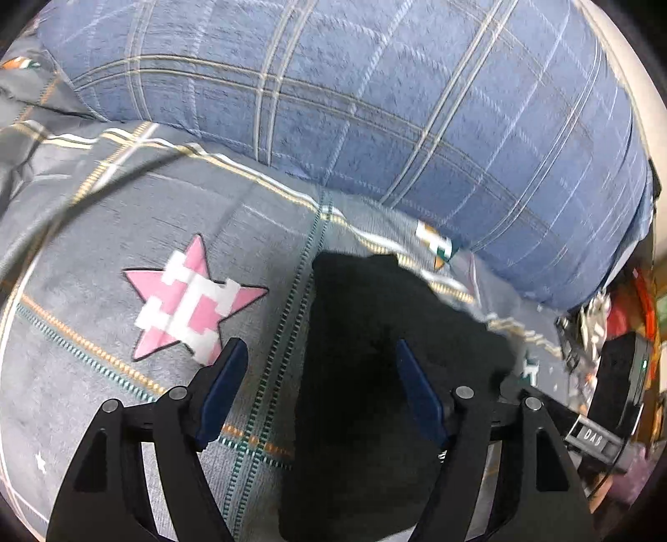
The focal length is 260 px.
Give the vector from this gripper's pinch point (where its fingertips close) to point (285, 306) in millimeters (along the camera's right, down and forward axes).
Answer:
(-26, -11, 53)

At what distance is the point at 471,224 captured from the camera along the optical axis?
0.949 feet

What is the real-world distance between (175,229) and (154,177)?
0.069 metres

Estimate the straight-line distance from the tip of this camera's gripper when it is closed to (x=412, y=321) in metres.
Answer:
0.059

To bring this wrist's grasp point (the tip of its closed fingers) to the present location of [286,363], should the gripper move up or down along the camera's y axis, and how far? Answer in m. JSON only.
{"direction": "down", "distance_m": 0.027}

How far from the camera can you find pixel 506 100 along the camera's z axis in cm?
16.8

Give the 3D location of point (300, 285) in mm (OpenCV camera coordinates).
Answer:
(-16, 10, 195)

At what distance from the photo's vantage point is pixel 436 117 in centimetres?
19.7

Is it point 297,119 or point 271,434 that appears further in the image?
point 297,119

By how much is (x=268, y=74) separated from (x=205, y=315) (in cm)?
20.9

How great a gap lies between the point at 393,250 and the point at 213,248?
16.8cm

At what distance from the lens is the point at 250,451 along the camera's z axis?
130mm

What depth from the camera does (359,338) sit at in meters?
0.139

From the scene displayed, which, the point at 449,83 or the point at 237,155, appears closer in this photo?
the point at 449,83

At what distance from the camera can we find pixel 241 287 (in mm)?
176

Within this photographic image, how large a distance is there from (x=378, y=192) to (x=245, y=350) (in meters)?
0.236

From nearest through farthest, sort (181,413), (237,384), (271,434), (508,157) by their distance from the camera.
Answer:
(181,413), (237,384), (271,434), (508,157)

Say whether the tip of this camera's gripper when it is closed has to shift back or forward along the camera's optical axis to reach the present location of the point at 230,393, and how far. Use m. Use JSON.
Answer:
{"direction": "back", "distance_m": 0.045}

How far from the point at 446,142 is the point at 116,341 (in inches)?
12.88

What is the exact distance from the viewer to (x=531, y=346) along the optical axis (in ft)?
0.956

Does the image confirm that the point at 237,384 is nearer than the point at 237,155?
Yes

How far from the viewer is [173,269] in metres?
0.161

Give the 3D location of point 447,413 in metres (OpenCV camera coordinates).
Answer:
(0.039, 0.043, 0.063)

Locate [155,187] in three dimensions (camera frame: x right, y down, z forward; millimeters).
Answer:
(-147, -75, 183)

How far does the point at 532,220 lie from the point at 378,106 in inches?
10.28

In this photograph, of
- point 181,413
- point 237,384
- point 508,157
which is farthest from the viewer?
point 508,157

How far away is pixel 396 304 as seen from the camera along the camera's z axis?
153mm
